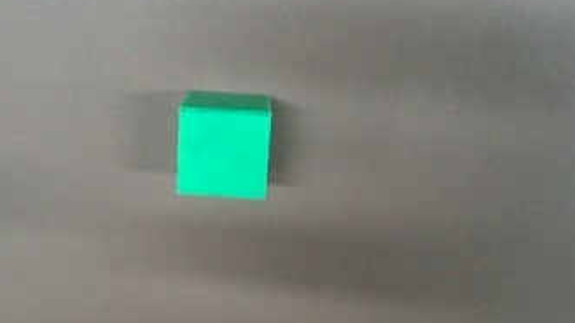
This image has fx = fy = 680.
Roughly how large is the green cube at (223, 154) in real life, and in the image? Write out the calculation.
True size ≈ 4.1 cm
Opposite edges: (220, 196), (228, 94)
Apparent size = √((228 - 220)² + (196 - 94)²) = 102 px
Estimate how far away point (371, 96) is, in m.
0.280
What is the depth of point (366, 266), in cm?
30.4
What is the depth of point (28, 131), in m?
0.291
